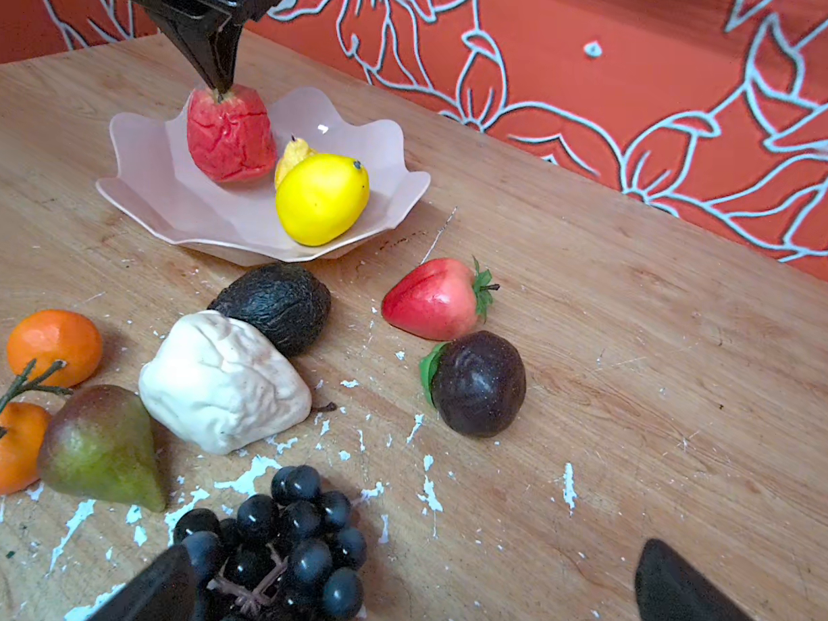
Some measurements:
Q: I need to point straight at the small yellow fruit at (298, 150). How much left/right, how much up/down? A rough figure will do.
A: left by 0.11 meters; up by 0.03 meters
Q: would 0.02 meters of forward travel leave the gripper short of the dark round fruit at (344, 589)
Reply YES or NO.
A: YES
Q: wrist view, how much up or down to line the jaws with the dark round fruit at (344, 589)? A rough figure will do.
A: down by 0.09 meters
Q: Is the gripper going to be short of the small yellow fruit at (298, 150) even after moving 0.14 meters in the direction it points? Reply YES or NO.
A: YES
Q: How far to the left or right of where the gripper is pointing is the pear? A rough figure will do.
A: left by 0.15 meters
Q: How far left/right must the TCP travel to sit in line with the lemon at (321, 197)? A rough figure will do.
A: left by 0.08 meters
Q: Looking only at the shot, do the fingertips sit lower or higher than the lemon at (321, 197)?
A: lower
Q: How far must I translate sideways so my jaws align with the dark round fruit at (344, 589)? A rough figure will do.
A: left by 0.03 meters
